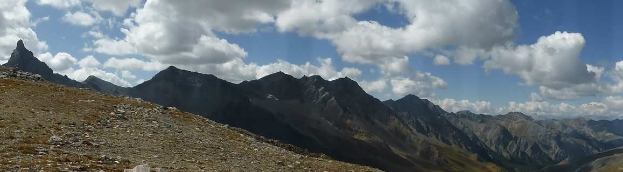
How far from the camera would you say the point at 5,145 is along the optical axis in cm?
3266

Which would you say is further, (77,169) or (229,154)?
(229,154)

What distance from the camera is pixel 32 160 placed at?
29596mm

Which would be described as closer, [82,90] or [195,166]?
[195,166]

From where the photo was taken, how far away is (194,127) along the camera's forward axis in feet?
170

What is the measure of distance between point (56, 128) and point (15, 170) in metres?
15.1

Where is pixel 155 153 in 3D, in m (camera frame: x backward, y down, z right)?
(-38.63, 5.40, -11.60)

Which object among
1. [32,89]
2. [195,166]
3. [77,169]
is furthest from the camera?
[32,89]

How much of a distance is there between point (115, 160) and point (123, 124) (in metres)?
14.2

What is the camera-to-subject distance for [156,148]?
133 feet

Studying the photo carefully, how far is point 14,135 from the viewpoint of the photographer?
119 ft

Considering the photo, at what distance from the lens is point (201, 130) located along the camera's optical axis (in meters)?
50.8

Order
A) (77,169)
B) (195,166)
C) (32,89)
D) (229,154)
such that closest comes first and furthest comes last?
1. (77,169)
2. (195,166)
3. (229,154)
4. (32,89)

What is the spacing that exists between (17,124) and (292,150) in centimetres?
2497

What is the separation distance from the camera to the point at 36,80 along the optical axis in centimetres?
7611

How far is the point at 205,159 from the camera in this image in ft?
131

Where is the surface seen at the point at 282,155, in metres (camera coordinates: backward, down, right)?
(-47.72, 7.12, -2.41)

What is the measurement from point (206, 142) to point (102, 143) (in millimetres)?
9577

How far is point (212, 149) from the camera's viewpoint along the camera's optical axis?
145 ft

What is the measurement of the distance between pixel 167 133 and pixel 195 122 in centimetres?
704

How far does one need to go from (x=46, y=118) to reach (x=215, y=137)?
13846 millimetres

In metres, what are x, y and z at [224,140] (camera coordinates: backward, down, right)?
(-48.99, 5.64, -8.23)
